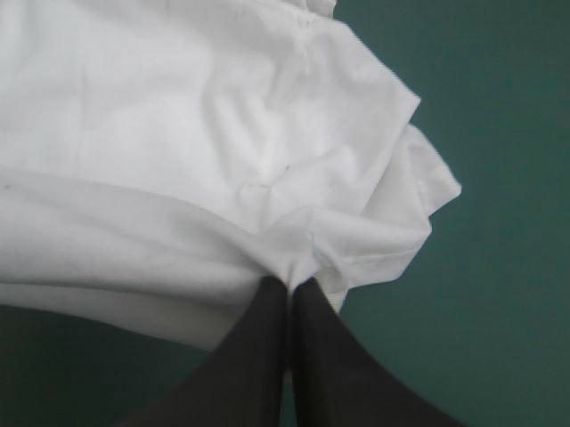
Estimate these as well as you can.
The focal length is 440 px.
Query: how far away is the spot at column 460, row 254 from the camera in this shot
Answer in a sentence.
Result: I'd say 26.9 centimetres.
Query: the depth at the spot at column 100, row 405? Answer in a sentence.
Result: It's 24.9 centimetres away.
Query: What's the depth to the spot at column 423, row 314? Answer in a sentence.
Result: It's roughly 26.4 centimetres from the lens.
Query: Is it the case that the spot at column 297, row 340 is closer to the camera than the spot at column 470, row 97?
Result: Yes
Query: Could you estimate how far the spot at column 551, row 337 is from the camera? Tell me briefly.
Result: Somewhere near 26.4 centimetres.
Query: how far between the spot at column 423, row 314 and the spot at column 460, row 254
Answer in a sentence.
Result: I get 4.3 centimetres.
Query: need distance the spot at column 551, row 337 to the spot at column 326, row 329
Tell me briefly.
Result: approx 23.8 centimetres
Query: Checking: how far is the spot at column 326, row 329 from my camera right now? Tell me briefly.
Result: Roughly 8.9 centimetres.
